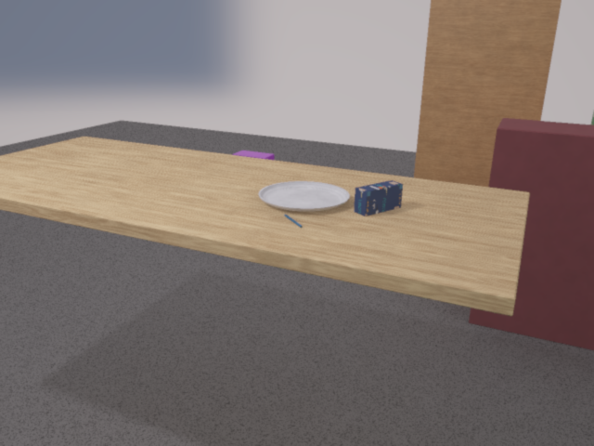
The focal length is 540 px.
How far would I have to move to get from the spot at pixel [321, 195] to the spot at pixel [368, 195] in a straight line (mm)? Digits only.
155
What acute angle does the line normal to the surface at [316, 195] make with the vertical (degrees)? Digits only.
0
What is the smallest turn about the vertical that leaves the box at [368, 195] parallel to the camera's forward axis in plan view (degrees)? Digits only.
54
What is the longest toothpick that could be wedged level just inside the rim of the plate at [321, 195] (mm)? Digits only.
188
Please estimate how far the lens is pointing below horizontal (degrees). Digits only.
20
